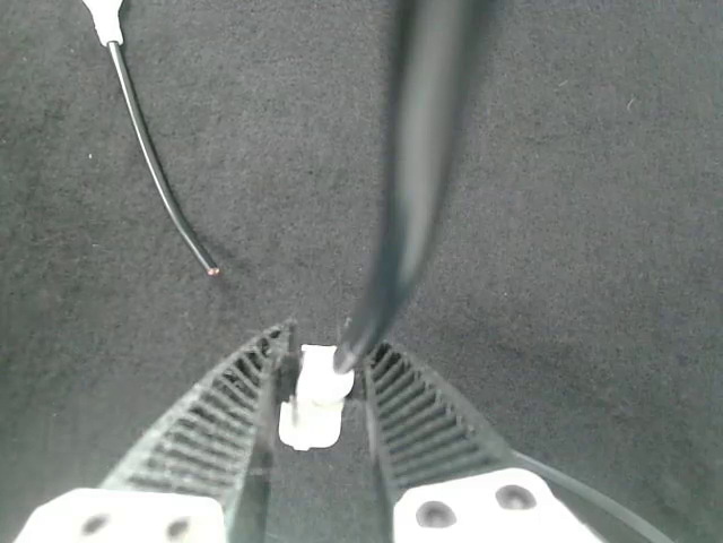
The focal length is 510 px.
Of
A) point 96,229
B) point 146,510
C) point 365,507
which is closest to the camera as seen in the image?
point 146,510

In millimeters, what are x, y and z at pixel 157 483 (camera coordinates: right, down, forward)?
(-31, 34, 81)

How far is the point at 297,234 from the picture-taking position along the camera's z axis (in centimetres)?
21.4

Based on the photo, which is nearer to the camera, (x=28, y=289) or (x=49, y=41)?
(x=28, y=289)

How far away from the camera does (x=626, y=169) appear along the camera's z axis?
0.22 metres

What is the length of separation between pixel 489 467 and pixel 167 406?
150mm

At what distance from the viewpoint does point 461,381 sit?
7.95 inches

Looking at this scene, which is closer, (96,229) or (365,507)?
(365,507)

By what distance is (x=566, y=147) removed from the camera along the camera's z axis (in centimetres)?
22.4

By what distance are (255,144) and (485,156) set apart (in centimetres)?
10.0

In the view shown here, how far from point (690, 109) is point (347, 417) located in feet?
0.66

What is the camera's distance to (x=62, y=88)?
0.749 ft

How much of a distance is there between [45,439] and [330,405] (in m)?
0.14

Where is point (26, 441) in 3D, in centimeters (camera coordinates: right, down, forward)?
(-12.5, 6.7, 19.5)

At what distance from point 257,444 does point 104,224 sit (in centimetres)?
15.8

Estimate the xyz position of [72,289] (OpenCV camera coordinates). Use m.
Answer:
(-0.114, 0.010, 0.208)

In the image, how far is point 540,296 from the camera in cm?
21.0

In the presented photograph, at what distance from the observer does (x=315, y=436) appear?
0.411ft

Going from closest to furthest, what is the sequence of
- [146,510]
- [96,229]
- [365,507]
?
[146,510] → [365,507] → [96,229]

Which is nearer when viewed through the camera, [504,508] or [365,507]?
[504,508]

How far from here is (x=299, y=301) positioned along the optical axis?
208 millimetres

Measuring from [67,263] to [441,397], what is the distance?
0.18 m

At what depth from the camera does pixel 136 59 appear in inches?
9.14
